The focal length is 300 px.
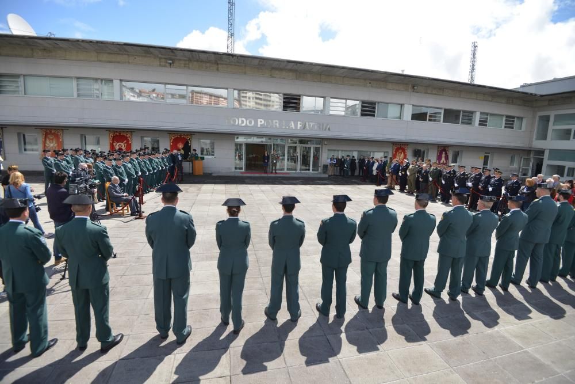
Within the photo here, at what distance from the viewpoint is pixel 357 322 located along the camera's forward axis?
4469mm

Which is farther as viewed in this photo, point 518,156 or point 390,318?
point 518,156

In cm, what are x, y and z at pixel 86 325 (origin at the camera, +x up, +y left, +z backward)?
(-163, 246, -363)

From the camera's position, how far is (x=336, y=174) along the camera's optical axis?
24.8m

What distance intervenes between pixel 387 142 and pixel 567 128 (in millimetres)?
15815

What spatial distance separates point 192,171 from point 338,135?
11.2m

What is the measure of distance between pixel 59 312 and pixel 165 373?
7.56 feet

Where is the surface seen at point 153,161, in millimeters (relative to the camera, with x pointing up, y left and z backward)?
(1468, 6468, -14305)

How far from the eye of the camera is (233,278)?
4.08 m

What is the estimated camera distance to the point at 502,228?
5453mm

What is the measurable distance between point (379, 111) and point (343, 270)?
21697 mm

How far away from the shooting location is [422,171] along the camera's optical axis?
15617 millimetres

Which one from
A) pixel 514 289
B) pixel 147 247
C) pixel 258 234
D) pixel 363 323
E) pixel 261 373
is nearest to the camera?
pixel 261 373

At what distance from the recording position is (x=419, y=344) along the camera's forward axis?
13.2 feet

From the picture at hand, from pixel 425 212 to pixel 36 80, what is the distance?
77.9 ft

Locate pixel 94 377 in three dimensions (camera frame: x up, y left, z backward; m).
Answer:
(-2.03, 2.12, -3.25)

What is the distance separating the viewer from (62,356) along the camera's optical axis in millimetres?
3539

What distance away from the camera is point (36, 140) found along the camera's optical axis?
19375 millimetres

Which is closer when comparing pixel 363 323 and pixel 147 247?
pixel 363 323

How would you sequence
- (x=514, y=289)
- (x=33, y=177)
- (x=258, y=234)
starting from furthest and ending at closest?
1. (x=33, y=177)
2. (x=258, y=234)
3. (x=514, y=289)

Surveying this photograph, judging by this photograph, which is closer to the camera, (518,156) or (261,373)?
(261,373)

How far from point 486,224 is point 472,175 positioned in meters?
9.52

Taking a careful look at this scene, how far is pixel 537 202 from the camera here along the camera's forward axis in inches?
227
